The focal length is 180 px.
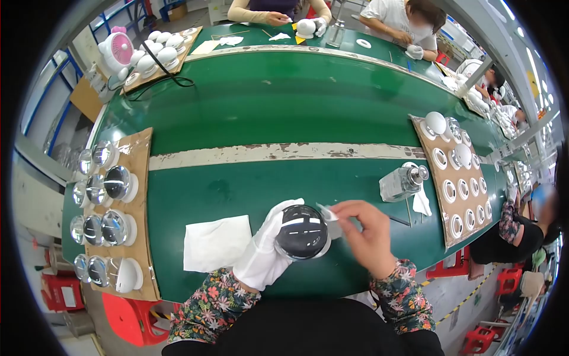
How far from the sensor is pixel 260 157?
0.383 metres

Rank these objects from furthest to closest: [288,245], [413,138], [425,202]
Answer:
[413,138] → [425,202] → [288,245]

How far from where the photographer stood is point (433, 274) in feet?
3.504

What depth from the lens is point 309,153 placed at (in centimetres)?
40.0

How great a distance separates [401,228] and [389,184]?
0.122 meters

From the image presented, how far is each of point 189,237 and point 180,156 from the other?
7.28 inches

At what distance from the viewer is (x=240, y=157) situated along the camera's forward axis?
1.237 feet

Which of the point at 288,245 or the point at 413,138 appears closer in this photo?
the point at 288,245

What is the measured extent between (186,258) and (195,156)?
0.731ft

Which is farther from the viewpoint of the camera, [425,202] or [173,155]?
[425,202]

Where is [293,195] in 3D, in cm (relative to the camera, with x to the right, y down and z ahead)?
(-0.4, 2.0, 37.1)

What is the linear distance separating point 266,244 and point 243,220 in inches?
5.09

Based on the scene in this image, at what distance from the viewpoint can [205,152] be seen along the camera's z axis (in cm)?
37.0

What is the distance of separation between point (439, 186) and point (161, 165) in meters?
0.753

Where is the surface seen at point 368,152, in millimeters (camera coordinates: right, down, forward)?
(182, -81, 426)

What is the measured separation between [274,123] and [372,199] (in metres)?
0.988

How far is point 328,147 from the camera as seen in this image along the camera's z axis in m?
0.413

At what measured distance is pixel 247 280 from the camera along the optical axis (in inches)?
8.79

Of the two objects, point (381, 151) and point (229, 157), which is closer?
point (229, 157)

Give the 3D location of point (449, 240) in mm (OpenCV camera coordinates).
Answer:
(445, 160, 369)

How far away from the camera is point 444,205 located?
400 mm

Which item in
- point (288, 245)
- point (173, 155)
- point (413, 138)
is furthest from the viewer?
point (413, 138)

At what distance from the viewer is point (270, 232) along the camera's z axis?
0.704 ft
